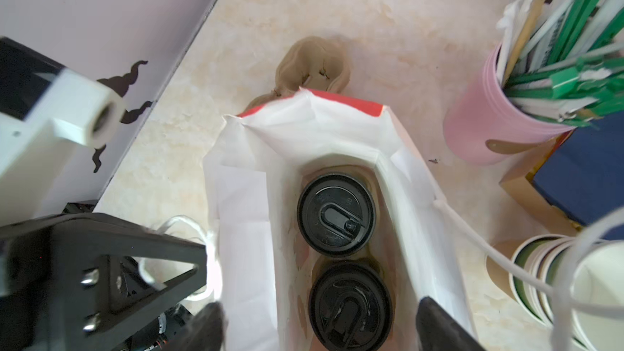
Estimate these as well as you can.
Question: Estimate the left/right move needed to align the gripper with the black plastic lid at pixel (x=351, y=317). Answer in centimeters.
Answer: right 3.5 centimeters

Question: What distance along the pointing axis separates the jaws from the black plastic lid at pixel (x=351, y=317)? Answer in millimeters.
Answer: 93 millimeters

